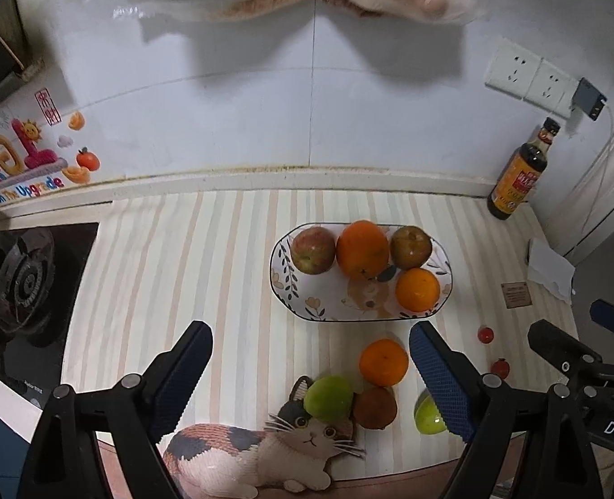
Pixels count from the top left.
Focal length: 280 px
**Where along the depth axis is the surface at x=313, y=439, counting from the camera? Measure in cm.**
The distance between the lens and the surface at x=313, y=439 is 28.7 centimeters.

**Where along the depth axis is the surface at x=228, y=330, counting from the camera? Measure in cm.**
The distance between the lens and the surface at x=228, y=330 is 36.1 centimeters.

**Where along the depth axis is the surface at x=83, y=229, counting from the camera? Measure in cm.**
The distance between the lens and the surface at x=83, y=229 is 43.9 centimeters.

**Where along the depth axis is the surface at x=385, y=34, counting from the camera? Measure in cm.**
The distance between the lens and the surface at x=385, y=34 is 25.4 centimeters.

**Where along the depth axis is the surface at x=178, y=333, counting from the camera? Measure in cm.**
The distance between the lens and the surface at x=178, y=333 is 35.4 centimeters.

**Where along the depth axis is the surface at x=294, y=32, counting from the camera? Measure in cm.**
The distance between the lens and the surface at x=294, y=32 is 25.8 centimeters.

